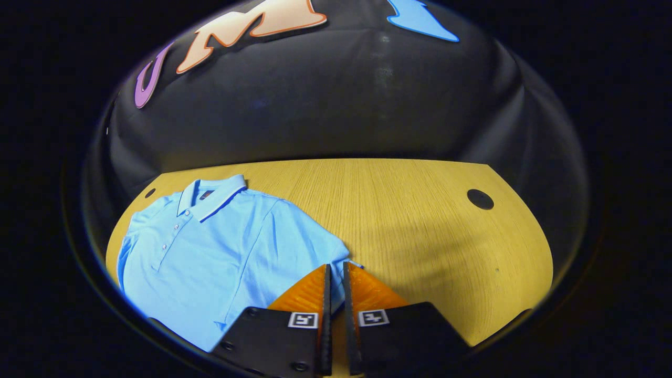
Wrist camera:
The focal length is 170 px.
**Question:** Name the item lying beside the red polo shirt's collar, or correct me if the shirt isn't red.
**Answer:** The polo shirt is light blue, not red.

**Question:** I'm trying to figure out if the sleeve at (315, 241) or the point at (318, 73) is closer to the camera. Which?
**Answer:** sleeve at (315, 241)

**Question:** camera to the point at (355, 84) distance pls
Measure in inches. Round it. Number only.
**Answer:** 9

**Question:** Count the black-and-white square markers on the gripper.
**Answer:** Two markers.

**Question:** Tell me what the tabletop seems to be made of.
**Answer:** It seems to be made of wood or a wood-grain laminate.

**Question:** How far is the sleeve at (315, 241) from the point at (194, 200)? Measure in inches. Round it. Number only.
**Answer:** 11

